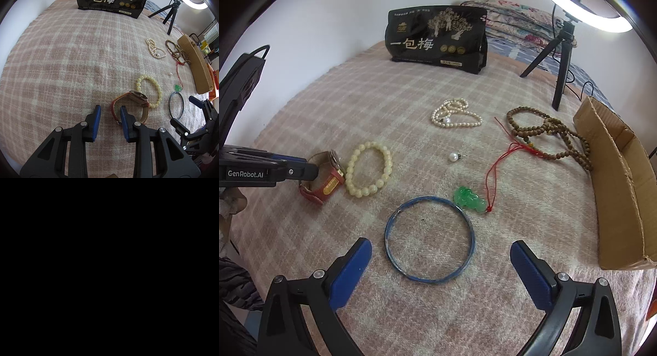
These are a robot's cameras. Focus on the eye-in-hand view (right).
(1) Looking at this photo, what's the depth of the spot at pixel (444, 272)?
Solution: 11.4 centimeters
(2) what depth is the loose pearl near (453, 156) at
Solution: 15.8 centimeters
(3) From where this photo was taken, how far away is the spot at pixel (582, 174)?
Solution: 15.7 centimeters
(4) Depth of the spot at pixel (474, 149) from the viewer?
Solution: 16.8 centimeters
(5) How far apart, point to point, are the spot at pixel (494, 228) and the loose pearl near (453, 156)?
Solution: 7.5 centimeters
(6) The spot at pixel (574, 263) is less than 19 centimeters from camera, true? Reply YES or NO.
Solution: YES
